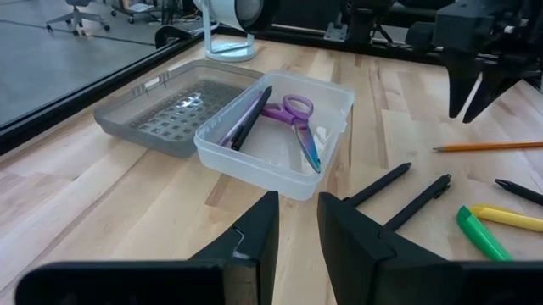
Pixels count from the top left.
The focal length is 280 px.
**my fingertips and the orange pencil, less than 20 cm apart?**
No.

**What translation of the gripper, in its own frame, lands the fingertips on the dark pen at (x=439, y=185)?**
Right: 16.4 cm / down: 7.3 cm / forward: 16.3 cm.

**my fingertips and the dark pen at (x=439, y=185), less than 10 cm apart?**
No.

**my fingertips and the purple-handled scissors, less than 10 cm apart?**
No.

